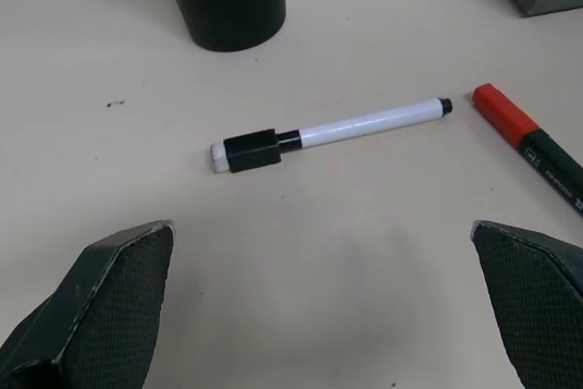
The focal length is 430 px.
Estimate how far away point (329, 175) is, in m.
0.182
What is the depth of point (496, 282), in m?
0.092
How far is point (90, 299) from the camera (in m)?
0.064
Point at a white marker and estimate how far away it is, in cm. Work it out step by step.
Pixel: (260, 148)
Edge pixels: (212, 160), (452, 105)
Span in the image = sqrt((452 - 212)**2 + (160 - 105)**2) = 246 px
Actual span ~ 10.9 cm
Depth = focal length * actual span / span in the image = 430 * 10.9 / 246 = 19.1 cm
